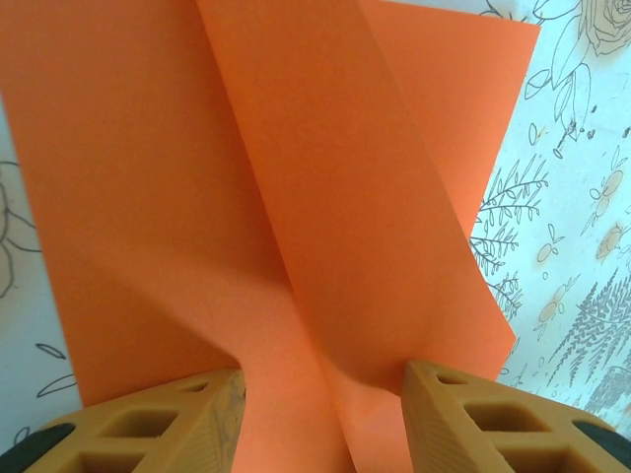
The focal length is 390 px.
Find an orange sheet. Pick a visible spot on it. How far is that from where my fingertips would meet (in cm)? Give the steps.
Where the fingertips would meet: pixel (319, 381), depth: about 9.3 cm
Orange sheet: pixel (136, 148), depth: about 5.9 cm
Forward = object depth - fingertip depth = 5.9 - 9.3 = -3.4 cm
Right of the fingertips: about -2.9 cm
Down from the fingertips: about -4.8 cm
Distance = sqrt(forward^2 + right^2 + down^2) = sqrt((-3.4)^2 + (-2.9)^2 + (-4.8)^2) = 6.6 cm
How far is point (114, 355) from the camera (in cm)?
7.2
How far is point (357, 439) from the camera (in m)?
0.113
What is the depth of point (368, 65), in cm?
6.7
